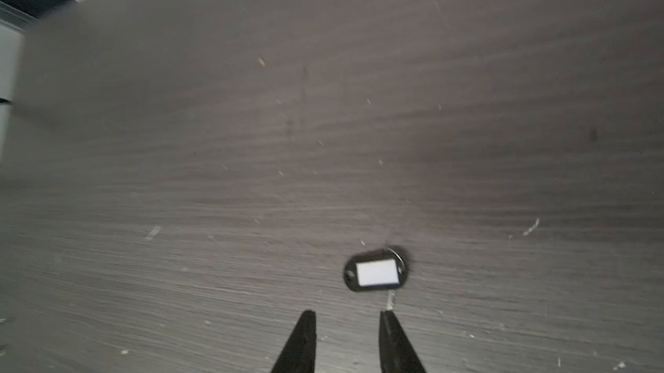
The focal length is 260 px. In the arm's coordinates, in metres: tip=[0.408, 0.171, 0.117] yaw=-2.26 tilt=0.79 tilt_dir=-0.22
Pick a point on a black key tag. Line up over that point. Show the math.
Black key tag: at (373, 270)
Where the gripper would land: (401, 281)
Offset right in the image ≈ -0.019 m
Offset up in the image ≈ 0.006 m
Image right, in the arm's axes = (cos(yaw), sin(yaw)) = (cos(-2.26), sin(-2.26)) = (-0.636, -0.772)
Image up, in the arm's axes = (-sin(yaw), cos(yaw)) = (0.772, -0.636)
Move = offset right * image right + offset up * image up = -0.019 * (-0.636, -0.772) + 0.006 * (0.772, -0.636) = (0.017, 0.011) m
New position = tip + move = (0.408, 0.171) + (0.017, 0.011) = (0.425, 0.182) m
Distance to move = sqrt(0.017^2 + 0.011^2) = 0.02025 m
Already lined up (within 0.02 m)? 0.02025 >= 0.02, so no
